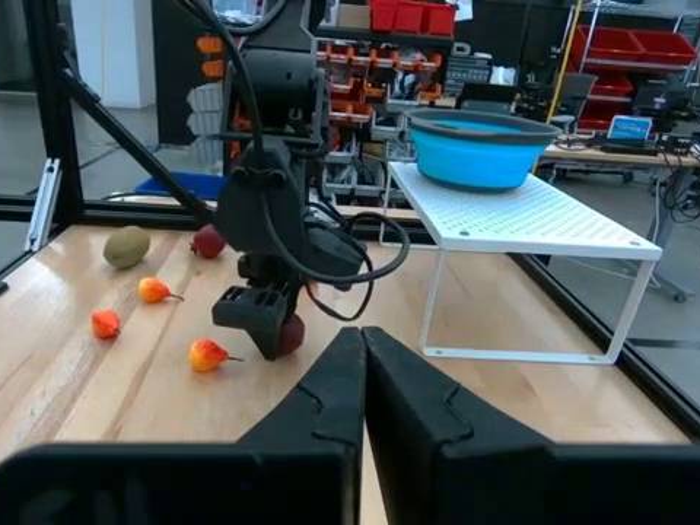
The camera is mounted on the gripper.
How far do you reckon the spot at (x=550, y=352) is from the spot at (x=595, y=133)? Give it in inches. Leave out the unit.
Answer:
101.8
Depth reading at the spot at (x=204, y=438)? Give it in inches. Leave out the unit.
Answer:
14.5
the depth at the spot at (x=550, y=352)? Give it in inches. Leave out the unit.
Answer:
21.3
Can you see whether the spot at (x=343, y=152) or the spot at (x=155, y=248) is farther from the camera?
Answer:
spot at (x=343, y=152)
